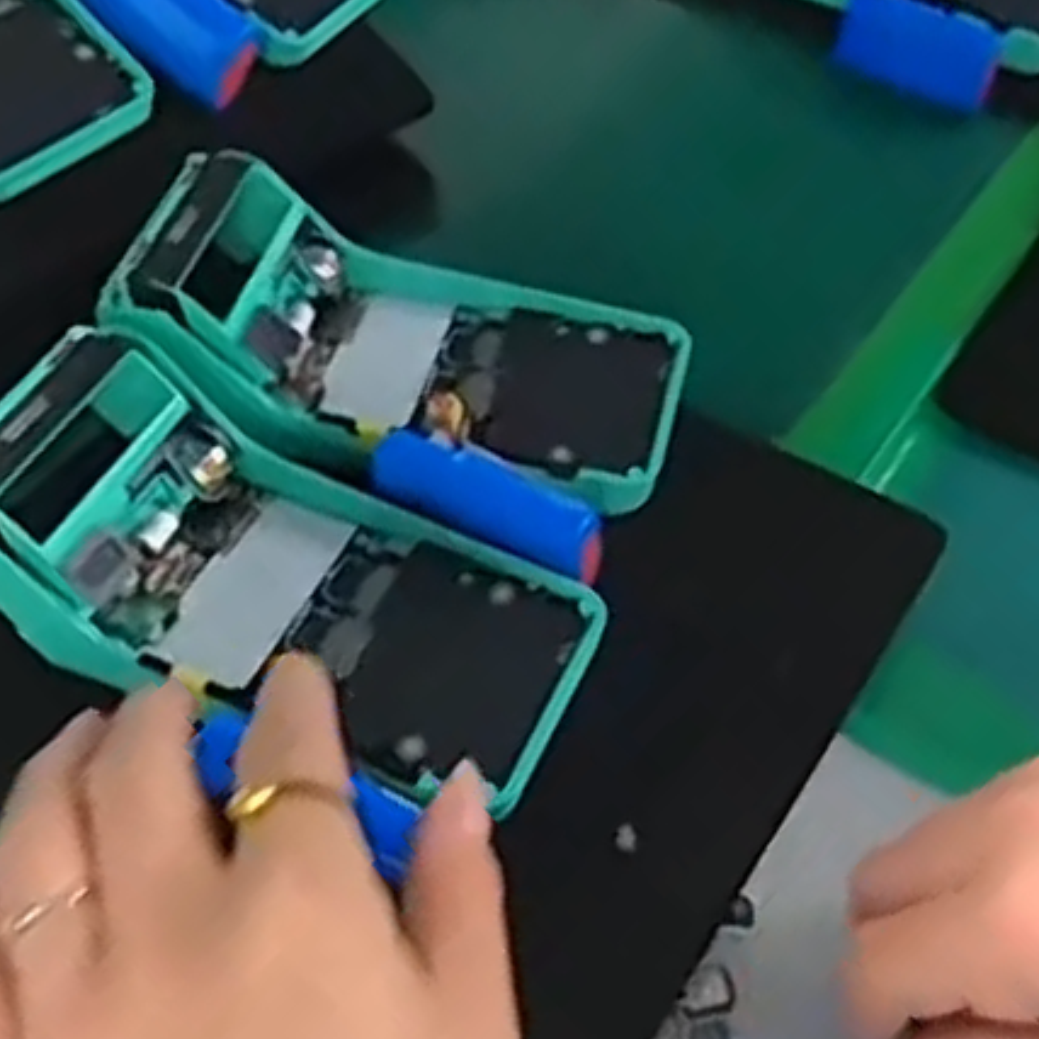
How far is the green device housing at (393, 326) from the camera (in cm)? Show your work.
Edges: (129, 247), (666, 460)
Actual span ≈ 18.2 cm
Span in pixels = √((666 − 129)² + (460 − 247)²) = 578 px
Focal length ≈ 1410 px
Depth = focal length × actual span ÷ span in pixels = 1410 × 18.2 ÷ 578 = 44.4 cm
